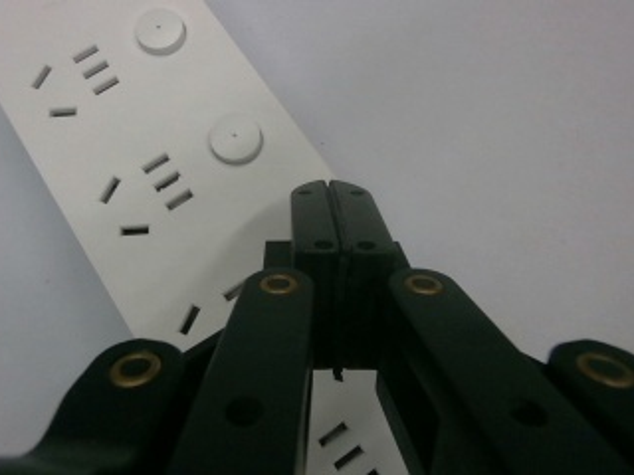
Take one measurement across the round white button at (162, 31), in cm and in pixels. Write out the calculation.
Real size: about 1.5 cm
Edge pixels: (135, 31), (185, 31)
Size in the image = 185 - 135 = 50 px
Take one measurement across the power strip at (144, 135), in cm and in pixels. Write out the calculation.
Real size: about 6.8 cm
Edge pixels: (51, 190), (255, 72)
Size in the image = sqrt((255 - 51)^2 + (190 - 72)^2) = 236 px
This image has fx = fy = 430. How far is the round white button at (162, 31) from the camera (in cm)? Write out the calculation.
Distance = focal length * real size / size in the image = 430 * 1.5 / 50 = 12.9 cm
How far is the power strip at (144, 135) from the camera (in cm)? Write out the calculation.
Distance = focal length * real size / size in the image = 430 * 6.8 / 236 = 12.4 cm
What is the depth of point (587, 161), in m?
0.152
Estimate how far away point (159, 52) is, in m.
0.129
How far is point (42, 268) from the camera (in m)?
0.145
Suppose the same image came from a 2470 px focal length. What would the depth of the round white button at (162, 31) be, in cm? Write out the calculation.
Distance = focal length * real size / size in the image = 2470 * 1.5 / 50 = 74.1 cm
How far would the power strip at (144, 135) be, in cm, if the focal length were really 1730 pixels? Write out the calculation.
Distance = focal length * real size / size in the image = 1730 * 6.8 / 236 = 49.8 cm
